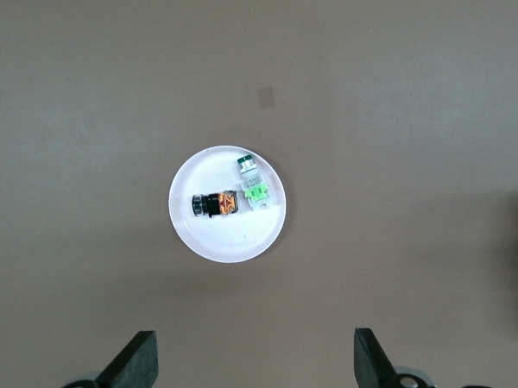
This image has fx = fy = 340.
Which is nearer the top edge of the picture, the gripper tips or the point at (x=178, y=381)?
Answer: The gripper tips are closer to the top edge than the point at (x=178, y=381).
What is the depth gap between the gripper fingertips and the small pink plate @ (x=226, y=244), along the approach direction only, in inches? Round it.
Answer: Approximately 15 in.
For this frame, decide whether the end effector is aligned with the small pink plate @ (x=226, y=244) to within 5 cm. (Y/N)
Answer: N
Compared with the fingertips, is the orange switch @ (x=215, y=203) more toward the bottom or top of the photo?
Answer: The orange switch @ (x=215, y=203) is closer to the top edge than the fingertips.
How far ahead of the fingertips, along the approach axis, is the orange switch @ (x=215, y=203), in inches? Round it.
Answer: 14 in from the fingertips.
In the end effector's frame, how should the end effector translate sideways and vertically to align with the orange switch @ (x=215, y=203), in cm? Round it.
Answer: Go 9 cm left and 4 cm up.
